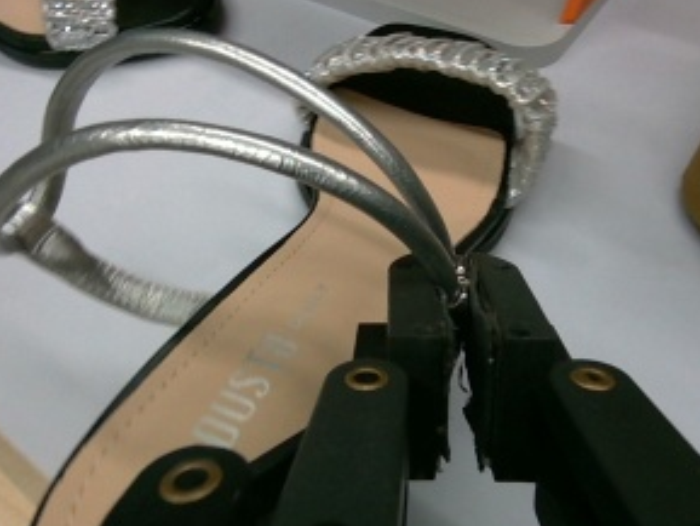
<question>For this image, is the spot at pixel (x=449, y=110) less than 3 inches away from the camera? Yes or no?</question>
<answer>No.</answer>
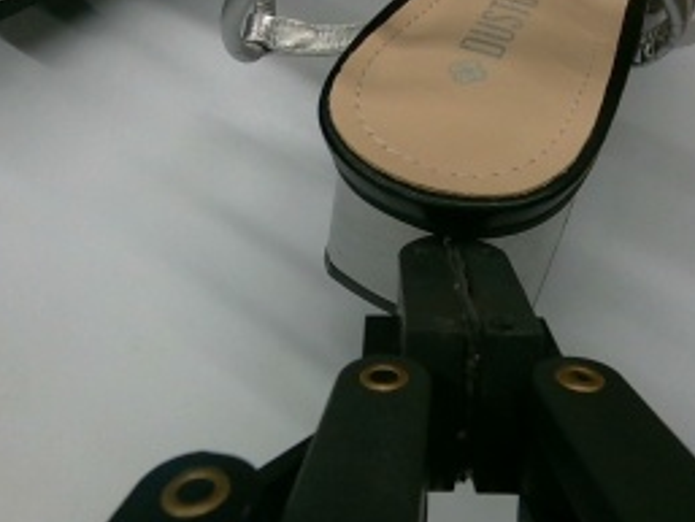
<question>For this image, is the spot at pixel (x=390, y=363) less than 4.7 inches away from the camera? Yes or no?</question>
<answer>Yes.</answer>
